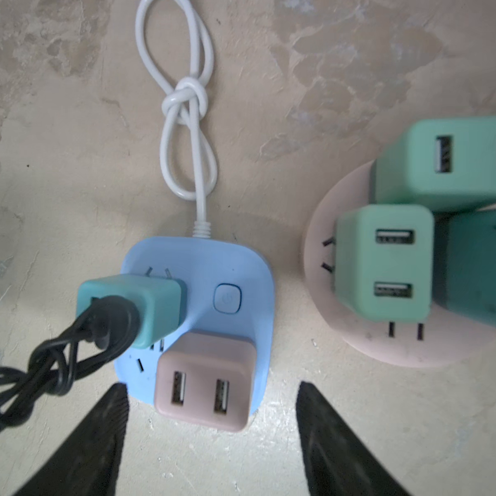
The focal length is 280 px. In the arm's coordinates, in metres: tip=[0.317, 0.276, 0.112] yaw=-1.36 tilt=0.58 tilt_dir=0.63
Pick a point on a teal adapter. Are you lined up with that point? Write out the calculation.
Teal adapter: pixel (151, 301)
Going straight down, the gripper lands at: (221, 381)
Offset right in the picture: about -0.032 m
Offset up in the picture: about 0.029 m
Picture right, in the arm's axes = (cos(yaw), sin(yaw)) = (cos(-1.36), sin(-1.36)) = (0.209, -0.978)
Picture up, in the arm's axes = (-sin(yaw), cos(yaw)) = (0.978, 0.209)
Move = offset right * picture right + offset up * picture up = -0.032 * (0.209, -0.978) + 0.029 * (0.978, 0.209) = (0.022, 0.037) m
New position = tip + move = (0.317, 0.276) + (0.022, 0.037) = (0.339, 0.313) m
Length of the move = sqrt(0.022^2 + 0.037^2) = 0.043 m
Lined up (within 0.02 m)? 0.043 >= 0.02, so no
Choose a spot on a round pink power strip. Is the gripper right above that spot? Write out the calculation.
Round pink power strip: pixel (370, 345)
Going straight down, the gripper lands at: (221, 381)
Offset right in the picture: about 0.067 m
Offset up in the picture: about 0.004 m
Picture right, in the arm's axes = (cos(yaw), sin(yaw)) = (cos(-1.36), sin(-1.36)) = (0.209, -0.978)
Picture up, in the arm's axes = (-sin(yaw), cos(yaw)) = (0.978, 0.209)
Move = offset right * picture right + offset up * picture up = 0.067 * (0.209, -0.978) + 0.004 * (0.978, 0.209) = (0.018, -0.065) m
New position = tip + move = (0.317, 0.276) + (0.018, -0.065) = (0.335, 0.211) m
Length of the move = sqrt(0.018^2 + (-0.065)^2) = 0.067 m
Lined up (within 0.02 m)? 0.067 >= 0.02, so no
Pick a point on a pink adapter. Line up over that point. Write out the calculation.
Pink adapter: pixel (203, 369)
Going straight down, the gripper lands at: (221, 381)
Offset right in the picture: about -0.007 m
Offset up in the picture: about 0.004 m
Picture right, in the arm's axes = (cos(yaw), sin(yaw)) = (cos(-1.36), sin(-1.36)) = (0.209, -0.978)
Picture up, in the arm's axes = (-sin(yaw), cos(yaw)) = (0.978, 0.209)
Move = offset right * picture right + offset up * picture up = -0.007 * (0.209, -0.978) + 0.004 * (0.978, 0.209) = (0.002, 0.008) m
New position = tip + move = (0.317, 0.276) + (0.002, 0.008) = (0.319, 0.284) m
Length of the move = sqrt(0.002^2 + 0.008^2) = 0.008 m
Lined up to begin with (within 0.02 m)? 0.008 < 0.02, so yes
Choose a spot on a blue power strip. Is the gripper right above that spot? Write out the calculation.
Blue power strip: pixel (198, 265)
Going straight down, the gripper lands at: (221, 381)
Offset right in the picture: about -0.024 m
Offset up in the picture: about 0.043 m
Picture right, in the arm's axes = (cos(yaw), sin(yaw)) = (cos(-1.36), sin(-1.36)) = (0.209, -0.978)
Picture up, in the arm's axes = (-sin(yaw), cos(yaw)) = (0.978, 0.209)
Move = offset right * picture right + offset up * picture up = -0.024 * (0.209, -0.978) + 0.043 * (0.978, 0.209) = (0.037, 0.032) m
New position = tip + move = (0.317, 0.276) + (0.037, 0.032) = (0.354, 0.308) m
Length of the move = sqrt(0.037^2 + 0.032^2) = 0.049 m
Lined up (within 0.02 m)? 0.049 >= 0.02, so no
